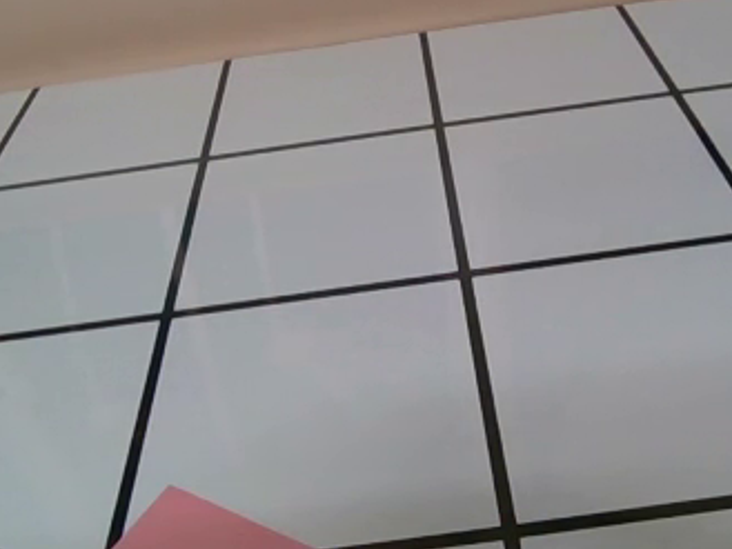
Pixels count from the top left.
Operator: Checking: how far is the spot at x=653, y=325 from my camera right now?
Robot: ~10.1in
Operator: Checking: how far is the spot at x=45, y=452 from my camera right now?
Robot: ~10.1in
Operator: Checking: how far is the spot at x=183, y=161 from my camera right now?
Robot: ~14.8in
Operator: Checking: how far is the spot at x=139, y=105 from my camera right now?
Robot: ~16.8in
